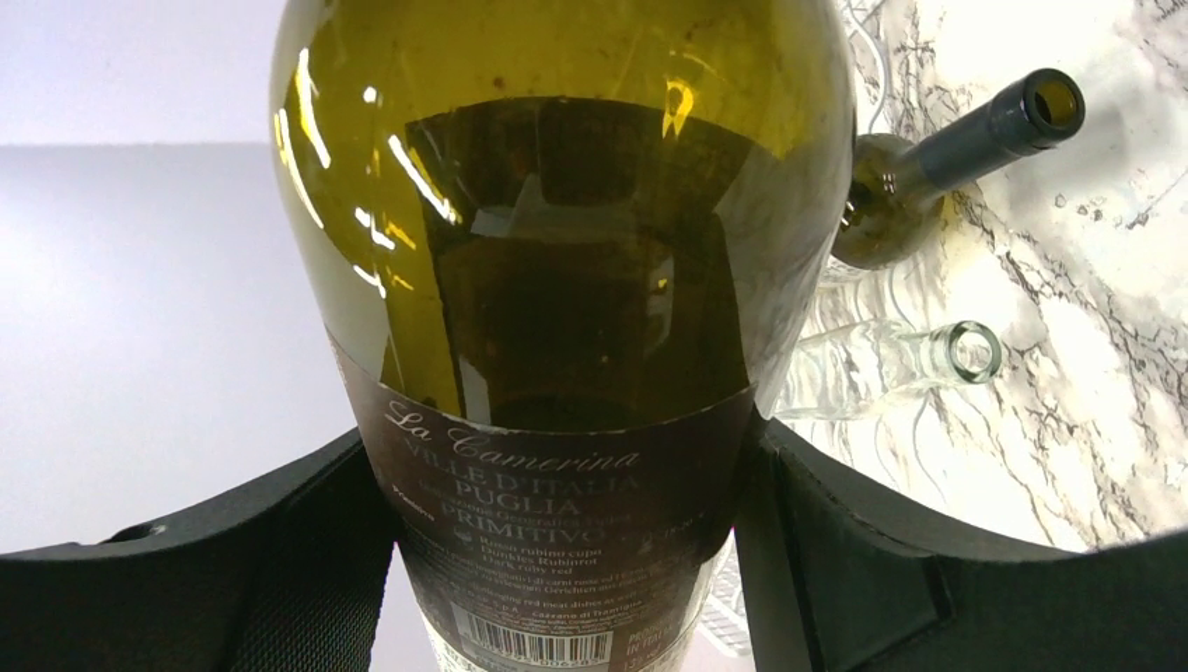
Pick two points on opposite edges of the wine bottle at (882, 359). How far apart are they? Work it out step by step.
Physical size: about 5.7 cm
Edges: (872, 320), (895, 406)
Size in the image = sqrt((895 - 872)^2 + (406 - 320)^2) = 89 px
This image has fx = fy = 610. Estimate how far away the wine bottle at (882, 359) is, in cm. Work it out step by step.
Distance from the camera = focal length * physical size / size in the image = 610 * 5.7 / 89 = 39.1 cm
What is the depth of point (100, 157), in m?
0.712
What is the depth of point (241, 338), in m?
0.663
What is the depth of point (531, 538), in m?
0.082
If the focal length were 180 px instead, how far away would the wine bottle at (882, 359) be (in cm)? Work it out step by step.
Distance from the camera = focal length * physical size / size in the image = 180 * 5.7 / 89 = 11.5 cm
